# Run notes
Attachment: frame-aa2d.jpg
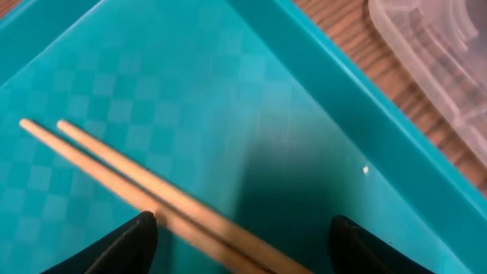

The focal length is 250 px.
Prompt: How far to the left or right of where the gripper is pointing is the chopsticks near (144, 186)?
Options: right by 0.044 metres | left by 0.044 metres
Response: left by 0.044 metres

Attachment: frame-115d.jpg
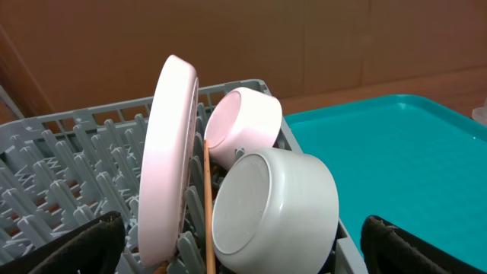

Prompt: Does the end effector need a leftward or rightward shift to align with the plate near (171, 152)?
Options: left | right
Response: left

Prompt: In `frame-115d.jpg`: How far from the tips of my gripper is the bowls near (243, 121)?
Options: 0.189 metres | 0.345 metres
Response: 0.189 metres

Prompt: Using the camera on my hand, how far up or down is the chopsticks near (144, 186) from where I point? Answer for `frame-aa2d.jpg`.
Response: Up by 0.003 metres.

